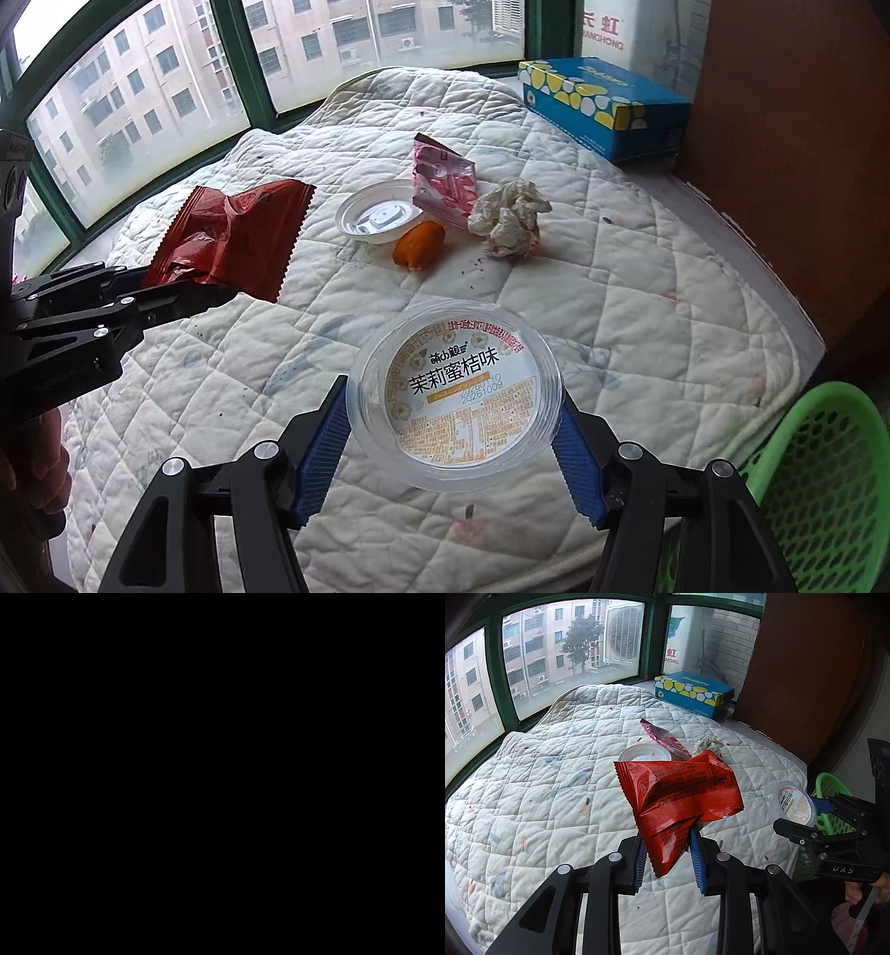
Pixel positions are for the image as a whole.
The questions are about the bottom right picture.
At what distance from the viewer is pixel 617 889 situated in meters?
0.065

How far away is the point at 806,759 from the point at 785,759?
103 millimetres

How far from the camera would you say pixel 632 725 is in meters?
0.405

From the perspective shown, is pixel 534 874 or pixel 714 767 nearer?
pixel 714 767

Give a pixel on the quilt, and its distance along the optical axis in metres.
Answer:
(542,787), 0.257 metres

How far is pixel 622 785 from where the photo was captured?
11.4cm

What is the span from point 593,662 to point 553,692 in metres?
0.187

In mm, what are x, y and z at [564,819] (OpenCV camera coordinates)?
(-161, 57, 228)

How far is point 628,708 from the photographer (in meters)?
0.461

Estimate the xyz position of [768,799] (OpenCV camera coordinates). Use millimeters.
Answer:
(199, 34, 293)

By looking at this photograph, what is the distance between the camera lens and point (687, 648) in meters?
0.731

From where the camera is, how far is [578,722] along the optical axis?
39.9 centimetres

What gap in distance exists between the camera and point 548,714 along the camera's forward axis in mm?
399

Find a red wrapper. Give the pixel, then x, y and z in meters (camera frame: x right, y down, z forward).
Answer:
(682, 794), at (0.010, 0.008, 0.117)

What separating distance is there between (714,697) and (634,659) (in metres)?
0.461

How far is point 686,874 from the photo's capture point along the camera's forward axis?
200 millimetres

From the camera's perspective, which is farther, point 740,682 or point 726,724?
point 740,682

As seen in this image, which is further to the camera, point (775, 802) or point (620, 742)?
point (620, 742)

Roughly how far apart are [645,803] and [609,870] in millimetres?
51
